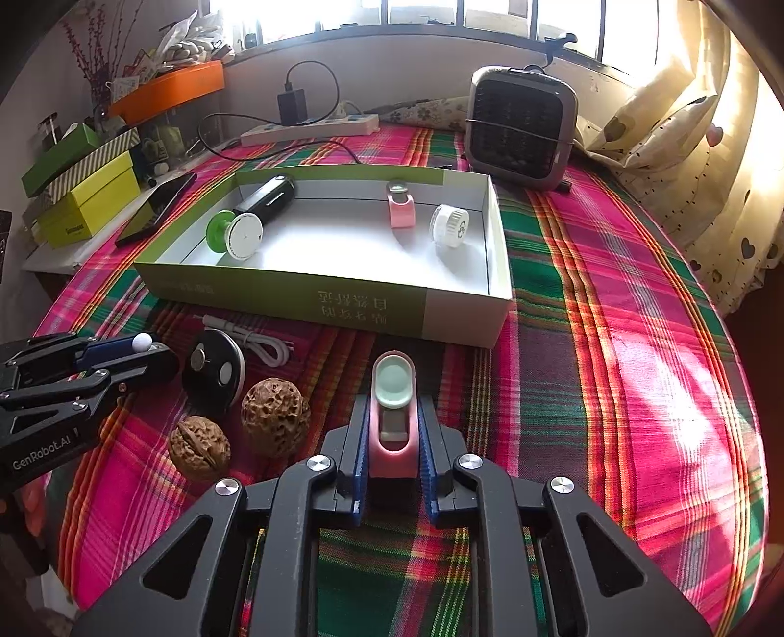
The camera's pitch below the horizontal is 49 degrees.
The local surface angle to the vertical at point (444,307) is 1 degree.
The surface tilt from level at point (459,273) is 2 degrees.
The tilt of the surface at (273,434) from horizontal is 49 degrees.
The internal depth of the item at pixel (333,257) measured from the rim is 35 mm.
